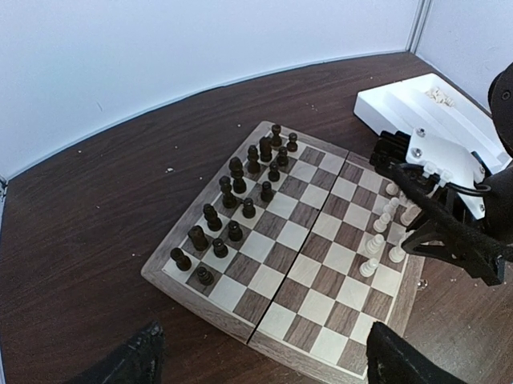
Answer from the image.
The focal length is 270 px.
### Determine whether the square wooden chessboard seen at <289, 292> is within 44 cm of the end-effector fingertips.
1: No
2: Yes
2

### Figure out whether the pawn seen at <220, 248> lies left or right of the hand.
1: right
2: left
2

### Tell me how much farther the gripper must advance to line up with the pawn seen at <220, 248>.
1: 17 cm
2: 8 cm
1

